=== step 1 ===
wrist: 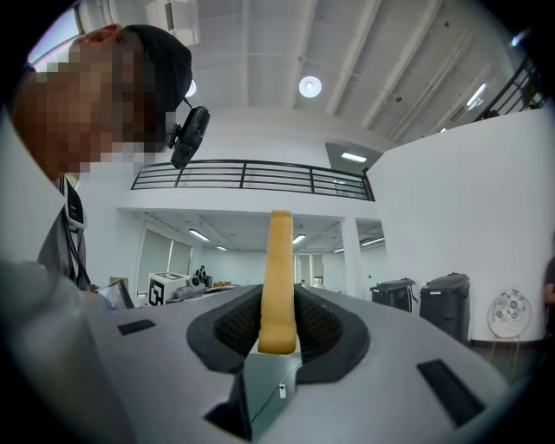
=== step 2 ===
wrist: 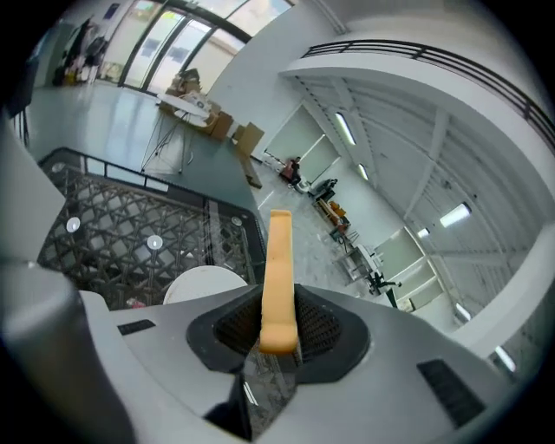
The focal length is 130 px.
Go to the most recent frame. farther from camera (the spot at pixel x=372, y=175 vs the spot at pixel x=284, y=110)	the spot at pixel x=372, y=175
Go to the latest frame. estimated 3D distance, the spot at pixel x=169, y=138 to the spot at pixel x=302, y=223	325 centimeters
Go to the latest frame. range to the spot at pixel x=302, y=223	342 centimeters
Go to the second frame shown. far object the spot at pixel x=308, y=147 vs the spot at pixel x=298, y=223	the spot at pixel x=308, y=147
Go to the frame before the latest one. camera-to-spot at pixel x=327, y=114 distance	388 centimeters
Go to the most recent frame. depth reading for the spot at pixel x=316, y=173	625 centimeters
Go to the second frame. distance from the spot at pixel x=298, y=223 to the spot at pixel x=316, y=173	411 centimeters
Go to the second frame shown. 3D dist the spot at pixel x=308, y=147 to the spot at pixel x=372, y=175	284 centimeters
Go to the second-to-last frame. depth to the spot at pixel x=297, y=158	316 centimeters
